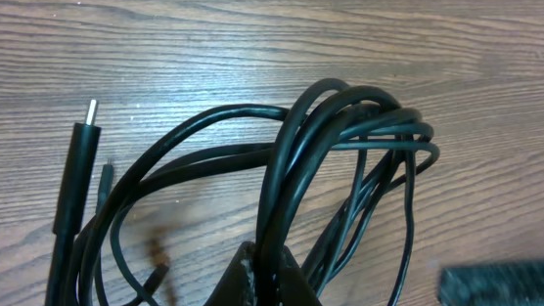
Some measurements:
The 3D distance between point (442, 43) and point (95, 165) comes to 36cm.
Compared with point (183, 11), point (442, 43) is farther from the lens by 8cm.
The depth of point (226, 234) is 26cm.
